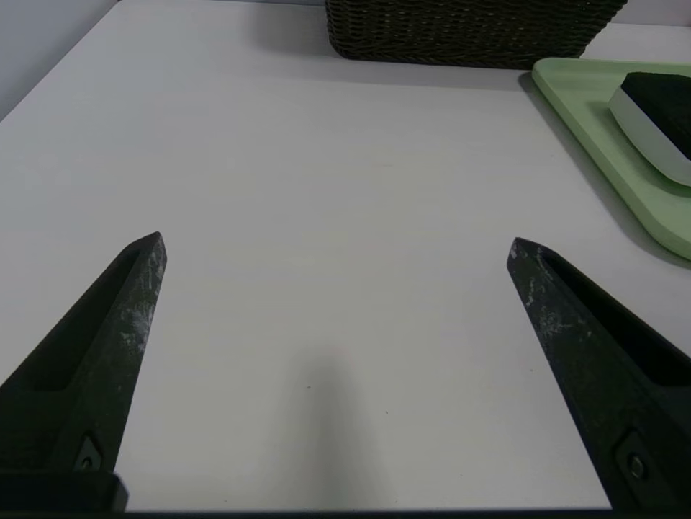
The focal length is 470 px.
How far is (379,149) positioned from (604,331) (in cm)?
25.4

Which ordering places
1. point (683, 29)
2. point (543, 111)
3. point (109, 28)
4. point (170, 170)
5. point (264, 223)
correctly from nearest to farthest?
point (264, 223), point (170, 170), point (543, 111), point (109, 28), point (683, 29)

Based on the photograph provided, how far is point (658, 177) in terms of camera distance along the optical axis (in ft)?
1.092

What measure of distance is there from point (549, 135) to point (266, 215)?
0.233 m

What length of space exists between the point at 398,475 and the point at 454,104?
0.309m

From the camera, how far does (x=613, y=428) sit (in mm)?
86

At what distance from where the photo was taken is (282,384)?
19.0 centimetres

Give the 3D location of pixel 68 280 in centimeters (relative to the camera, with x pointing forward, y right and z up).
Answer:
(21.7, -13.7, -1.0)

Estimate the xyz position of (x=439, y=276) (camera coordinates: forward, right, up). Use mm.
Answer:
(246, 48, -9)

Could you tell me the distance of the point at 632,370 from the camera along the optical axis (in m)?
0.083

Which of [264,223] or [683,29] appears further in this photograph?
[683,29]

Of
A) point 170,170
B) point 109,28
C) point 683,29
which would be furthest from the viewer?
point 683,29

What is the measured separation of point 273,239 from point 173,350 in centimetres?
8.3

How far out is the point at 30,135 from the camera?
11.88 inches

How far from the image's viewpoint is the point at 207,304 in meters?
0.215

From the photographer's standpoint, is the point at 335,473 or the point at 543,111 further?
the point at 543,111

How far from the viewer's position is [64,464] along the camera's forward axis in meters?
0.063

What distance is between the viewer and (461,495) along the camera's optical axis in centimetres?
16.8

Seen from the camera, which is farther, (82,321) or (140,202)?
(140,202)

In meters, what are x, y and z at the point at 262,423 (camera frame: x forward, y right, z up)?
(0.178, -0.033, -0.064)

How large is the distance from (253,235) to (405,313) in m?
0.093

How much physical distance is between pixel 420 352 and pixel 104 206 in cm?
19.4

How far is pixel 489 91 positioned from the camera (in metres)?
0.414
